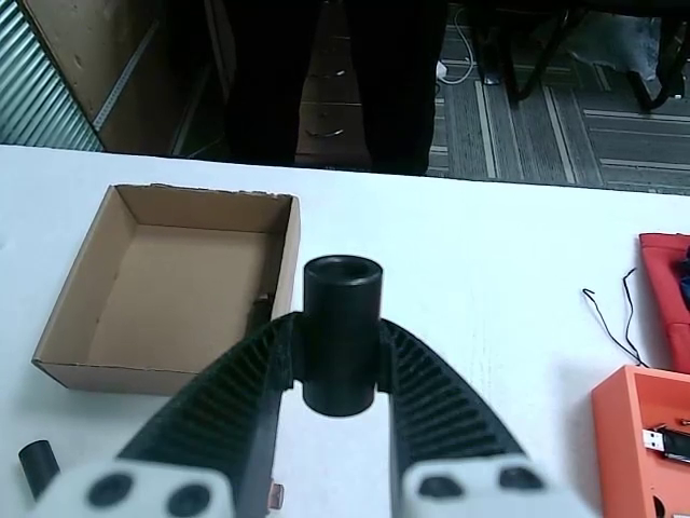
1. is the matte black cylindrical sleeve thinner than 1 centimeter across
no
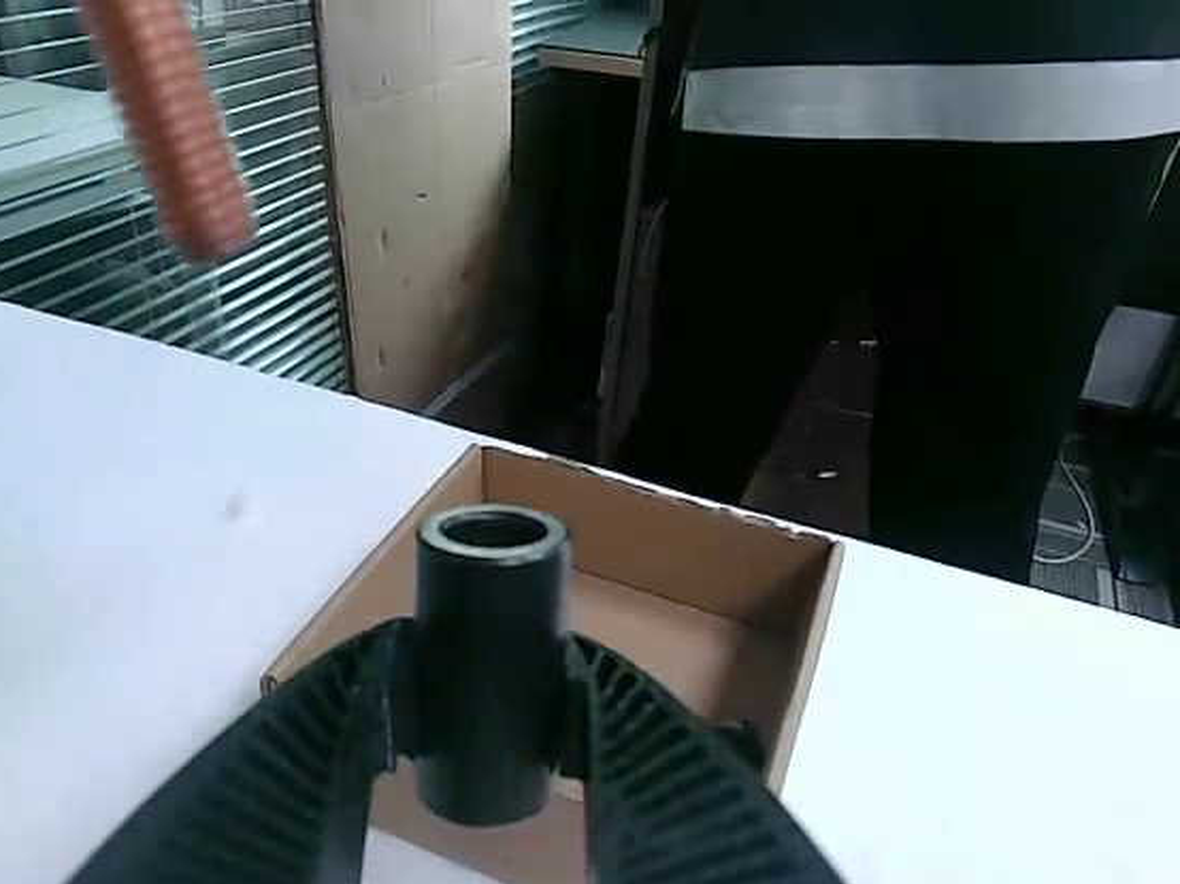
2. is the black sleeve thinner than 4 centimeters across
yes
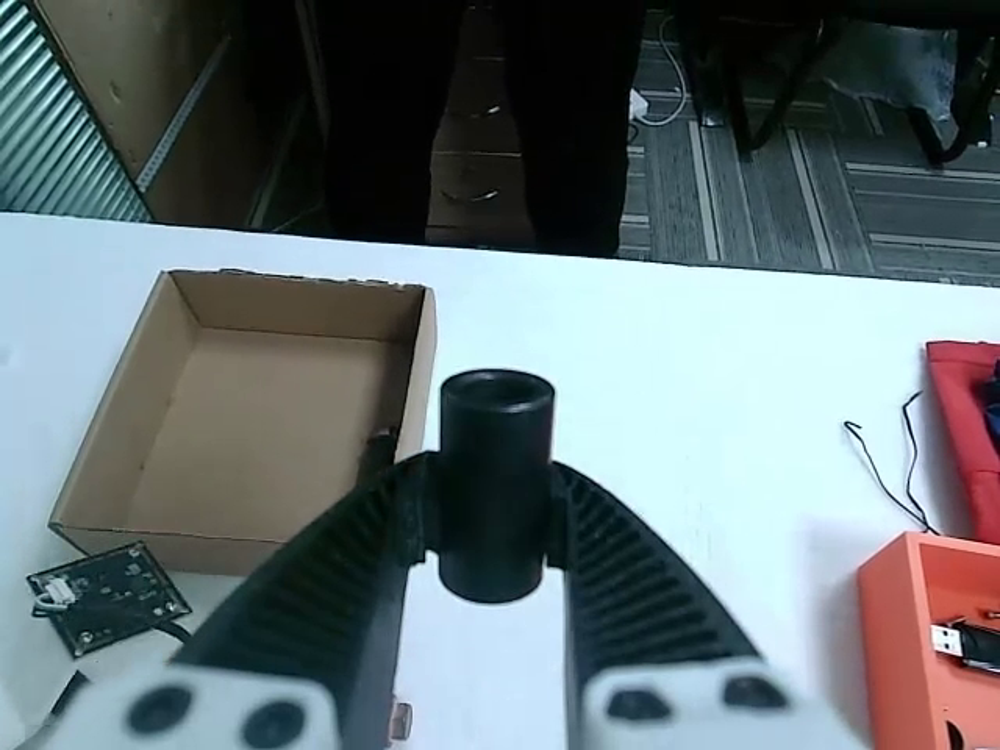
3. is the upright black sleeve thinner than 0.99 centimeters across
no
